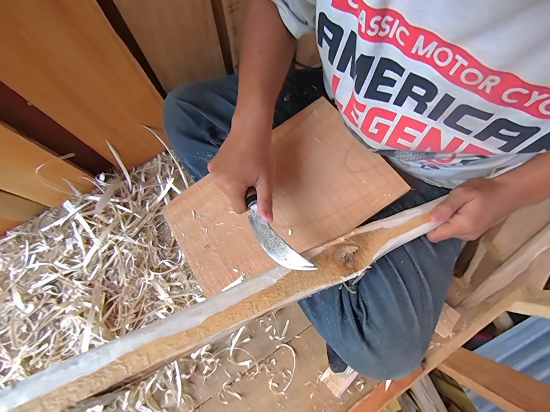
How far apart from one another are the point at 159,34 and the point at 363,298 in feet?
1.583

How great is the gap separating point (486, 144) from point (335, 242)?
0.189 meters

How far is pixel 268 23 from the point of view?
12.91 inches

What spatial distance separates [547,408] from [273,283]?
1.256ft

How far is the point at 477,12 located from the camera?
0.178 meters

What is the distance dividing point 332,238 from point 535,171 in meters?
0.260

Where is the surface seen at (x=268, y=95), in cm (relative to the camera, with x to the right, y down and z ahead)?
(-0.8, -14.7, 33.6)

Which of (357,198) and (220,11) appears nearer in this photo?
(357,198)

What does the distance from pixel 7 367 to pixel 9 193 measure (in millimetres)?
340

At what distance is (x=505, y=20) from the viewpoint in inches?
6.77

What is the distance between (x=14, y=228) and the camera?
560mm

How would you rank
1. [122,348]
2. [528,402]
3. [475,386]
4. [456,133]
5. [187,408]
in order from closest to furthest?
[122,348]
[456,133]
[528,402]
[475,386]
[187,408]

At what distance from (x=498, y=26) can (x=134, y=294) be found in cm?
64.9

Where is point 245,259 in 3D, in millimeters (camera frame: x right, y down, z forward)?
(-44, 79, 369)

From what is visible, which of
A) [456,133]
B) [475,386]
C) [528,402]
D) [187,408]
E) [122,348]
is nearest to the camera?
[122,348]

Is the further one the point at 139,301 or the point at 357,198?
the point at 139,301

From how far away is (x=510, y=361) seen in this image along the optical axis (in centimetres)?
52.7

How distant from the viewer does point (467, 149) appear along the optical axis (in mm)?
285

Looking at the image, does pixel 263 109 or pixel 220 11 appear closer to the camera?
pixel 263 109

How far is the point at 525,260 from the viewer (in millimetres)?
476

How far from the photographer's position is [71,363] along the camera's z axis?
0.210m

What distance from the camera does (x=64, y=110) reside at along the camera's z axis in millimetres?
418

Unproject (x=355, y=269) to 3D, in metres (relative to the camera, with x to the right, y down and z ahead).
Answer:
(0.093, 0.073, 0.291)
